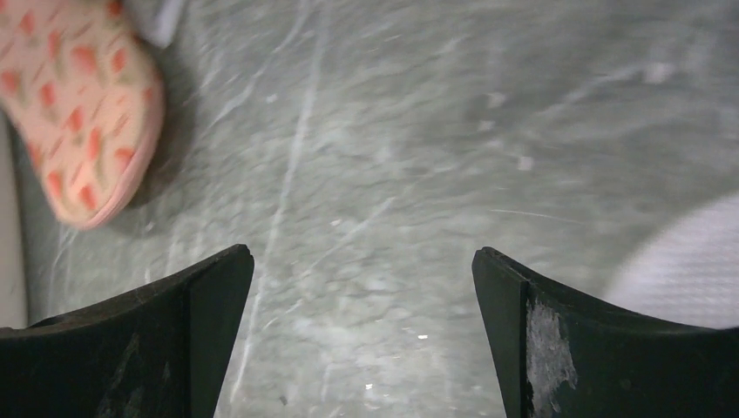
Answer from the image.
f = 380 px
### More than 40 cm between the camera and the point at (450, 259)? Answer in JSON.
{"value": false}

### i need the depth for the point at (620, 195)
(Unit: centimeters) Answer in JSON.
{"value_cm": 19.4}

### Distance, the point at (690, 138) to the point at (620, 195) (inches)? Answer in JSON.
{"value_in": 1.6}

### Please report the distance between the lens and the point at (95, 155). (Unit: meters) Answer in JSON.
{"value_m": 0.296}

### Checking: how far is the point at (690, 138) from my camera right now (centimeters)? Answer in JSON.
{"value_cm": 18.1}

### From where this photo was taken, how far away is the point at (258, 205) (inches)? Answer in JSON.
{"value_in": 11.6}

